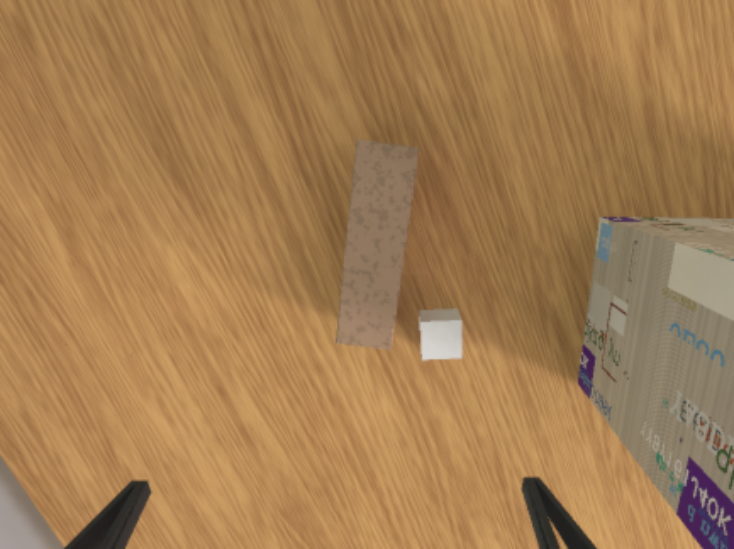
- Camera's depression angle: 77°
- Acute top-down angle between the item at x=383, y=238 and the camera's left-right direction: 83°
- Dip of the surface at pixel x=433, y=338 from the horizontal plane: 0°
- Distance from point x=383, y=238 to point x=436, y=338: 6.5 centimetres
